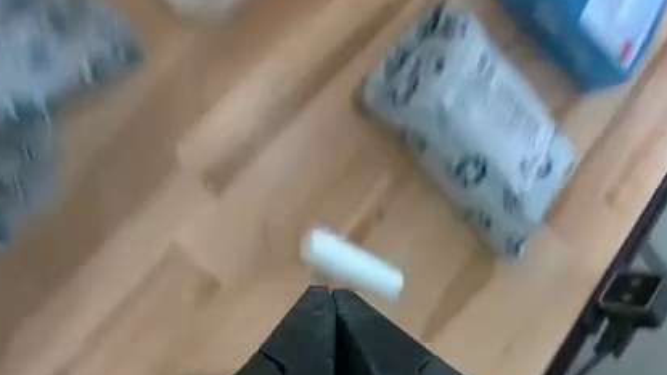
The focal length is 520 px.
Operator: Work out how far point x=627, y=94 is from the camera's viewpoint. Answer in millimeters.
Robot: 554 mm
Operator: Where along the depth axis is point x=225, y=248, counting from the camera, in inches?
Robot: 13.6 in
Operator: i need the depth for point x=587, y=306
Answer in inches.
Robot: 19.6 in
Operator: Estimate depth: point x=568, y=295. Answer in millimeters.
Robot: 490 mm
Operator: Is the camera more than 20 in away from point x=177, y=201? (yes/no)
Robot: no
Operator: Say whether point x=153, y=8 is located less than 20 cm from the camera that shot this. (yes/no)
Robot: no
